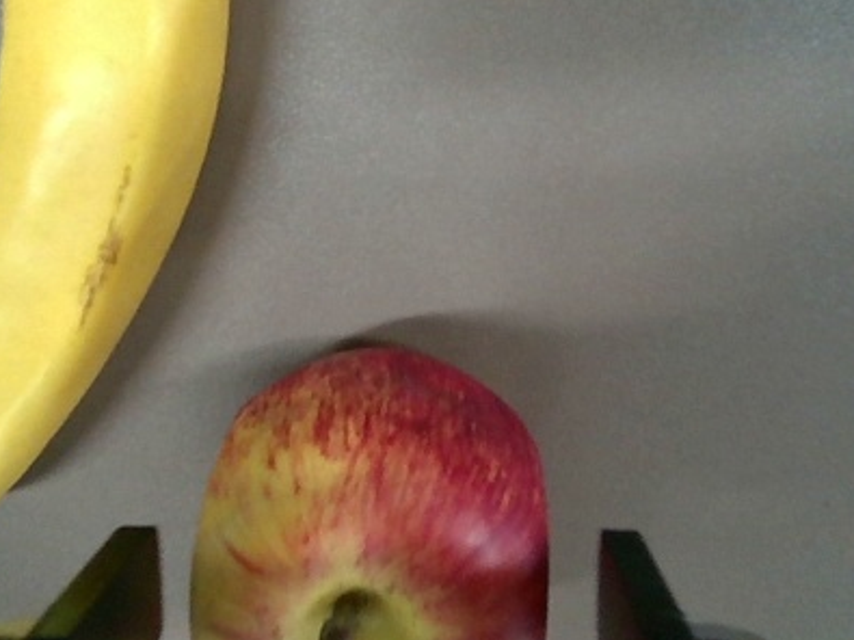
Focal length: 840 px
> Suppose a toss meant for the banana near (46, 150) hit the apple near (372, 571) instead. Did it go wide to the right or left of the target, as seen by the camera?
right
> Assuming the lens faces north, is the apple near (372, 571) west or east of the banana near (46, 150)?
east
